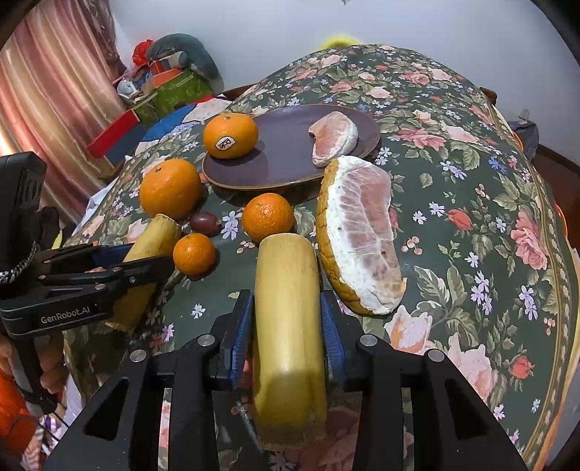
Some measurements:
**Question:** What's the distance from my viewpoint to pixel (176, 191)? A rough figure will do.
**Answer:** 7 inches.

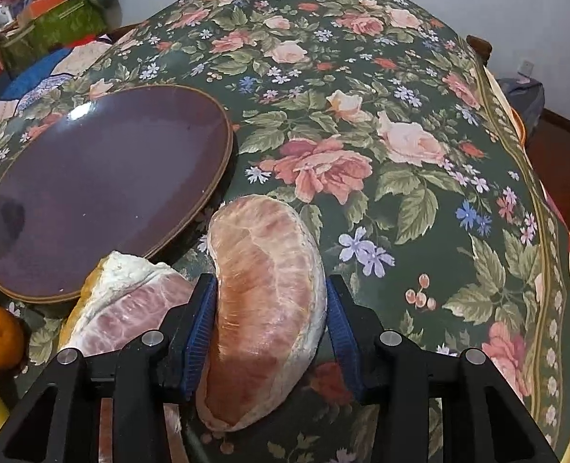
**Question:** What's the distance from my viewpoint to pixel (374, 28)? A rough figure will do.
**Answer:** 11 inches.

